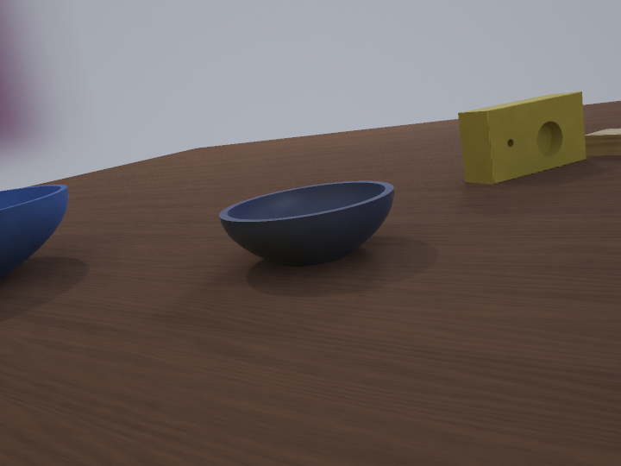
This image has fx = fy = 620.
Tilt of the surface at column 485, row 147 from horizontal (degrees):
90 deg
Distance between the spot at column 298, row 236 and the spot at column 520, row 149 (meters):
0.20 meters
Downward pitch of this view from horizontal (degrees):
13 deg
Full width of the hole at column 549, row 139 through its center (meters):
0.02 meters
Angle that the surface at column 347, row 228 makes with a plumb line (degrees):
28 deg
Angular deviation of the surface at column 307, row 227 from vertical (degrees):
16 deg
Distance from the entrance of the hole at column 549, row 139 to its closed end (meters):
0.01 meters
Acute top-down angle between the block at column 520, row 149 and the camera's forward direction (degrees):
66 deg
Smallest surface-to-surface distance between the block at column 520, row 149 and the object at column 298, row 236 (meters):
0.11 meters
